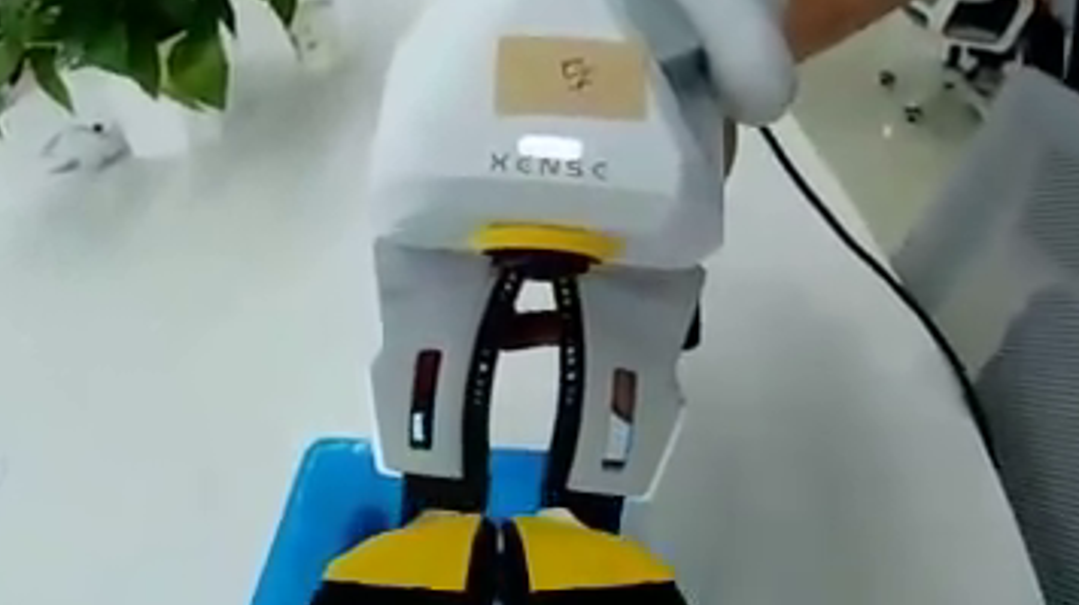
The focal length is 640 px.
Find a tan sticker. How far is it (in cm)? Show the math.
Location: (545, 74)
Edge pixels: (495, 74), (644, 81)
Size in pixels = √((644 - 495)² + (81 - 74)²) = 149 px
Actual size ≈ 2.6 cm
Distance = focal length × actual size / size in pixels = 640 × 2.6 / 149 = 11.2 cm
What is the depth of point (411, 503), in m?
0.162
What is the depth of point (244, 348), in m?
0.378
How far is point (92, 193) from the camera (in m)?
0.581
